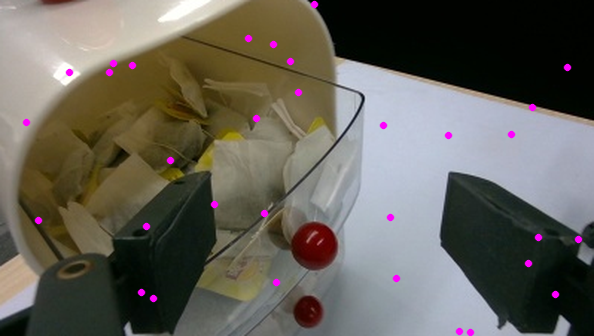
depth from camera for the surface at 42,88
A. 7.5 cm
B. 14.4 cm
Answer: A
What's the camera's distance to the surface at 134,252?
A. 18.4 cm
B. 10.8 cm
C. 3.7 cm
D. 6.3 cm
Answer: D
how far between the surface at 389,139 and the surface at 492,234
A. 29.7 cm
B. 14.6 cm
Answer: A
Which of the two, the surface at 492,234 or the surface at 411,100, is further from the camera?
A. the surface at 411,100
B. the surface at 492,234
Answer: A
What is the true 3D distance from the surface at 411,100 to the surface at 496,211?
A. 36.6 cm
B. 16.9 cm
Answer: A
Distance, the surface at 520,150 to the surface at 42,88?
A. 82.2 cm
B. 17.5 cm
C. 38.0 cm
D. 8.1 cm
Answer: C
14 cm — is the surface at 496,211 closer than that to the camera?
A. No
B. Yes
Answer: B
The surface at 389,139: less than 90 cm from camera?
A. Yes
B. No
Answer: A
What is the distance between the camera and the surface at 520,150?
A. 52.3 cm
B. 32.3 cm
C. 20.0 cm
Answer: B
